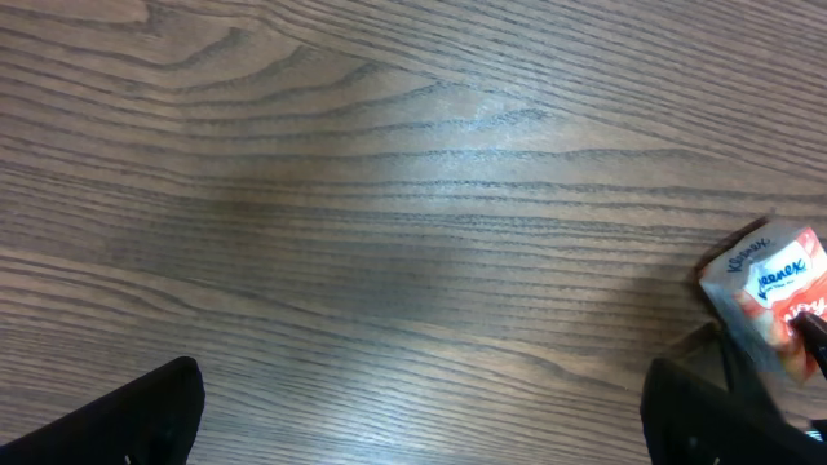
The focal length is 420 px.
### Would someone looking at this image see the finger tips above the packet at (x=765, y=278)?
No.

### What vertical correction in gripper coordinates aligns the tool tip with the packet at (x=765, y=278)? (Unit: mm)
Shift 38 mm down.

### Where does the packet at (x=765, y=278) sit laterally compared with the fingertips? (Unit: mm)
173 mm right, more or less.

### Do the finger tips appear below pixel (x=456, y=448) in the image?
No.

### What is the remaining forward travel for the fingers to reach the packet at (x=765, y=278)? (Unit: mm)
104 mm ahead.

